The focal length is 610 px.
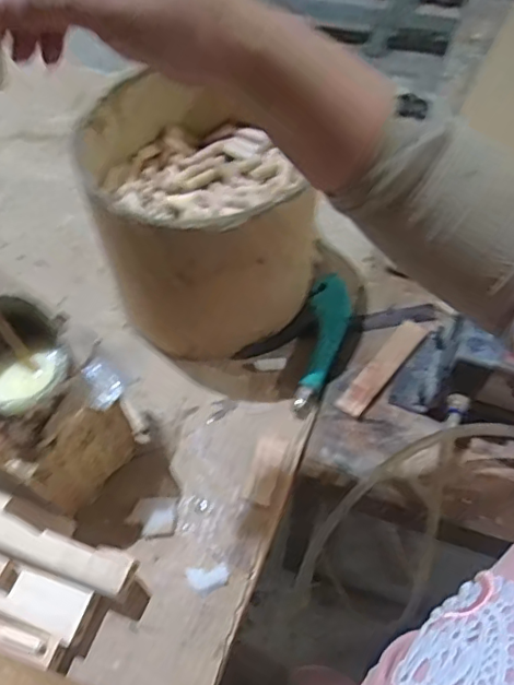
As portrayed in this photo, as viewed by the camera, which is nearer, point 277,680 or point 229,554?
point 229,554

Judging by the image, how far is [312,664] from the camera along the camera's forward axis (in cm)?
122.0

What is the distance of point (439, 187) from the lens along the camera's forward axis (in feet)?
1.083

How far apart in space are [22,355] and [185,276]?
15.4 centimetres

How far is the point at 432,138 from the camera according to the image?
1.047 ft

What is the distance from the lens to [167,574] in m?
0.523

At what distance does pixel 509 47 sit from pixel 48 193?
2.098ft

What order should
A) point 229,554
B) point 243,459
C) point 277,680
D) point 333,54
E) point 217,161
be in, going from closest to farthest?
point 333,54 < point 229,554 < point 243,459 < point 217,161 < point 277,680

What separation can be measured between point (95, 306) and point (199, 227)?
9.94 inches

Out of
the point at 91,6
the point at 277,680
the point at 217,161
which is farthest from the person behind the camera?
the point at 277,680

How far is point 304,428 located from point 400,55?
217.7 centimetres

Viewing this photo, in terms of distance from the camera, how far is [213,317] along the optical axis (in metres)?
0.591

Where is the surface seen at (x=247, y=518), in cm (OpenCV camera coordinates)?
(-0.8, 16.5, 55.1)

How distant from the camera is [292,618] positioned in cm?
126.0

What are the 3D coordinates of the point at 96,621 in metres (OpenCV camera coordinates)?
(-0.141, 0.245, 0.498)

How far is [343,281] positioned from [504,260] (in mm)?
364

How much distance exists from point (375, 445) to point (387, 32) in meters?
2.122

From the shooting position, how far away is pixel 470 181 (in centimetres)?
33.1

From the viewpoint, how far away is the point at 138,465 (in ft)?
1.905

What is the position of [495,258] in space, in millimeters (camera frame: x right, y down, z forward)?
(125, -42, 341)

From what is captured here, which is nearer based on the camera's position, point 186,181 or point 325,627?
point 186,181

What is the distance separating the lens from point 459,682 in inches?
8.62

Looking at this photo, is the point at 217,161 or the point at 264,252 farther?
the point at 217,161
